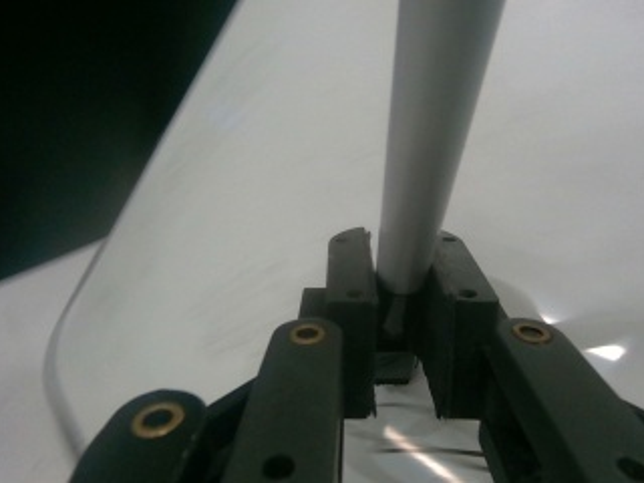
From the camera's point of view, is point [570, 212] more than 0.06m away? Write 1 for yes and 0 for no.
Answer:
1
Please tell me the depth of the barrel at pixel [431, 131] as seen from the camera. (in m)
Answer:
0.06m
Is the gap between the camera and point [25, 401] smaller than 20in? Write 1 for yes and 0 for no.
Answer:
1
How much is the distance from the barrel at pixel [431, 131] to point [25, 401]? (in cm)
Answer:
31cm
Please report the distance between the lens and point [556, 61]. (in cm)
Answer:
12cm
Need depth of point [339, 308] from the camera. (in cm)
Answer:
8cm
